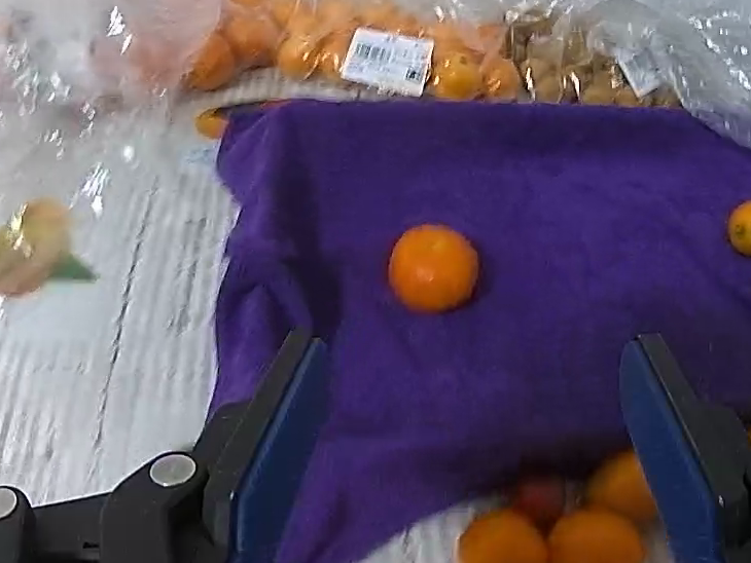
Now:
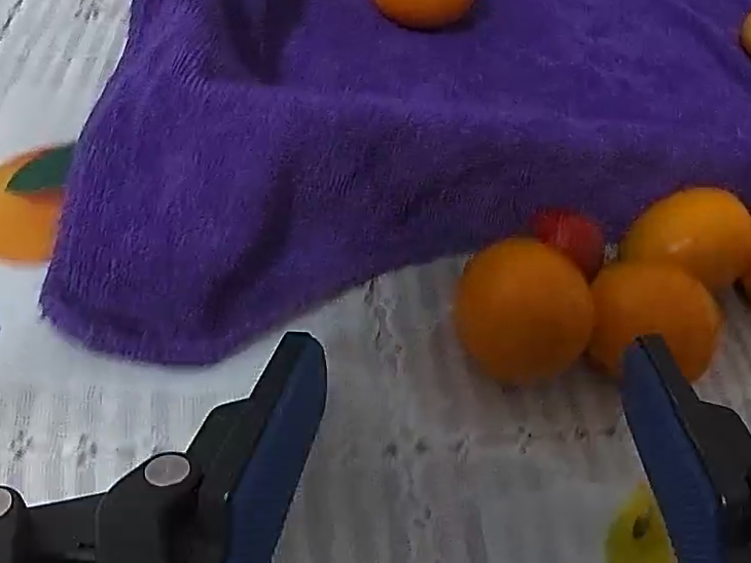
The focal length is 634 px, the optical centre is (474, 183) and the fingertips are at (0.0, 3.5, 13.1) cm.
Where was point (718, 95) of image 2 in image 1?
[702, 311]
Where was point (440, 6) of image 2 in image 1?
[450, 297]
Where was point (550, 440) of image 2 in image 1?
out of view
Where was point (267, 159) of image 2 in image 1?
[331, 456]
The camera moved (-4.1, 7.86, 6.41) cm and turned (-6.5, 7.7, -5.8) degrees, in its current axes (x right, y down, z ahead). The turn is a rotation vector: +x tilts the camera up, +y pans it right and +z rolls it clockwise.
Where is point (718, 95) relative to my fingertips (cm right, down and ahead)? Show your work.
Match in image 1: (702, 311)
Lens distortion: too large to triangulate
Depth ≈ 26.3 cm
Right of the camera ≈ 10.7 cm
Down from the camera ≈ -3.9 cm
From the fingertips = (right, down, depth) - fingertips = (10.7, -3.9, 26.3) - (0.0, 3.5, 13.1) = (10.7, -7.4, 13.2) cm
Between the fingers? no
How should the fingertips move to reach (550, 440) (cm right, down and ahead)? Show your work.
Match in image 1: out of view, so can't triangulate
Depth ≈ 13.8 cm
Right of the camera ≈ 1.8 cm
Down from the camera ≈ 6.0 cm
From the fingertips = (right, down, depth) - fingertips = (1.8, 6.0, 13.8) - (0.0, 3.5, 13.1) = (1.8, 2.5, 0.7) cm
Between the fingers? no
